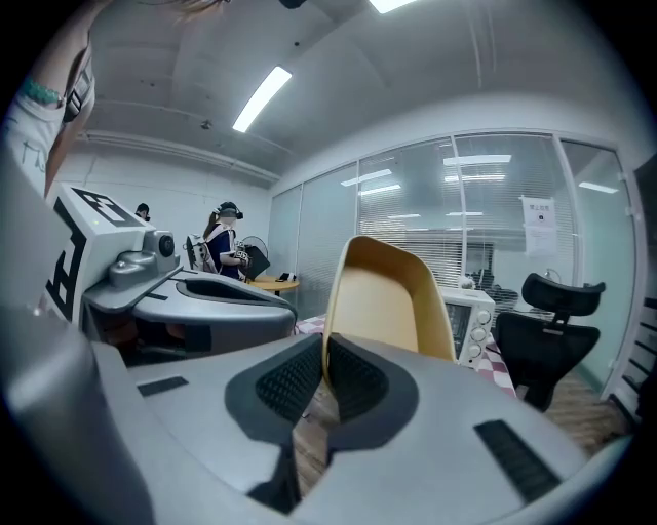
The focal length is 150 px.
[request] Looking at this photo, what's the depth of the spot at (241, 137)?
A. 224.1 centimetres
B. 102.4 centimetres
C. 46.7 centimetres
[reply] A
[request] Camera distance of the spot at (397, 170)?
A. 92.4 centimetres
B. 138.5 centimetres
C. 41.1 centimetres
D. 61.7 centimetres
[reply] B
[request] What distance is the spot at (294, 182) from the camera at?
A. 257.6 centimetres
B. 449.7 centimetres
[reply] A
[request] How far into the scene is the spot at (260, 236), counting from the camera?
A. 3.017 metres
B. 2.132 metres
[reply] A
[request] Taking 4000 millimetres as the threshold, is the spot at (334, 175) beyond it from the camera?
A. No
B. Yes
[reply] A
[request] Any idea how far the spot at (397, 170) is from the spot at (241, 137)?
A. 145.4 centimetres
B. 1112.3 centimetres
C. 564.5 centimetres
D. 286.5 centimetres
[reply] D
